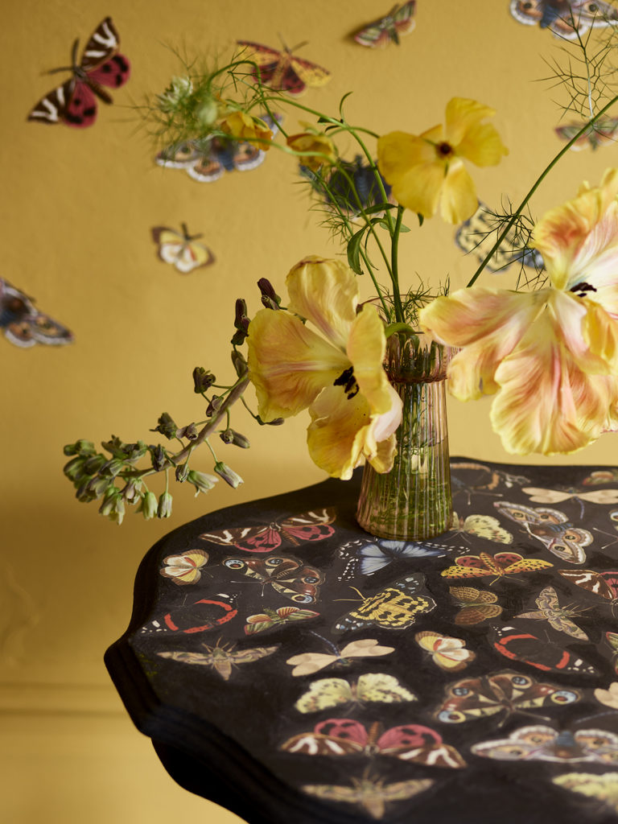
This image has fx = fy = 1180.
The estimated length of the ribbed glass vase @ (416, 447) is 13.5 cm.
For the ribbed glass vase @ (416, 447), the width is 5.4 cm.
